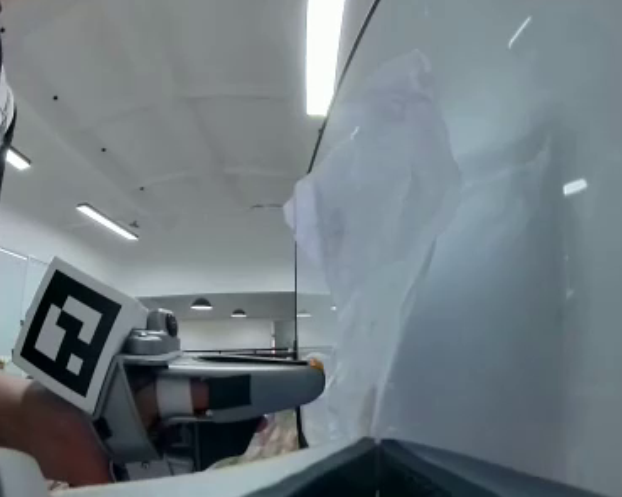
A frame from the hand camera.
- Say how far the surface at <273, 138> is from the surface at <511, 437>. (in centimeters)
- Close to 383.7 cm.
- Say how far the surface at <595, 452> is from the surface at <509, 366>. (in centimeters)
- Close to 5.2 cm.
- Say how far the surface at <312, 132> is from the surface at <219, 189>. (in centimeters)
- Close to 196.2 cm.
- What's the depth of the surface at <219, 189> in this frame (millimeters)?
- The surface at <219, 189> sits about 4493 mm away.
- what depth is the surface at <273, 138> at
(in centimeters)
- It's about 352.5 cm away.
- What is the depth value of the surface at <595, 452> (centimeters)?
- Roughly 3.3 cm from the viewpoint.
